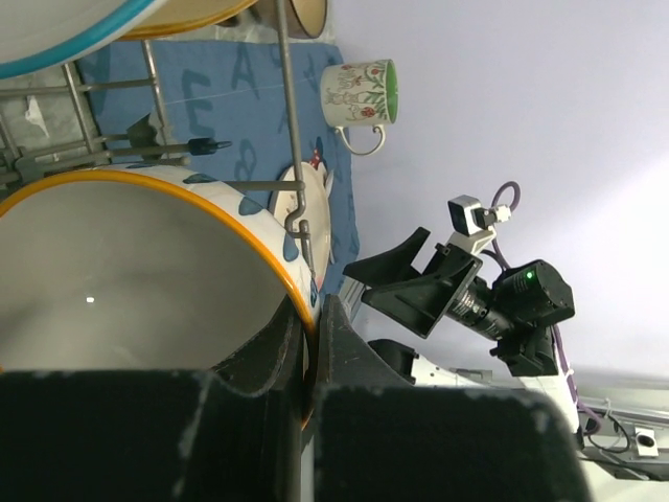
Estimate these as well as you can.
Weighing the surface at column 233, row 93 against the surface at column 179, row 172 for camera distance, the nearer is the surface at column 179, row 172.
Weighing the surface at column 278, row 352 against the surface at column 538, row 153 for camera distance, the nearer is the surface at column 278, row 352.
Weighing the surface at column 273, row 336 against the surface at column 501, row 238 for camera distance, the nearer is the surface at column 273, row 336.
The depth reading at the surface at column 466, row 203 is 473 millimetres.
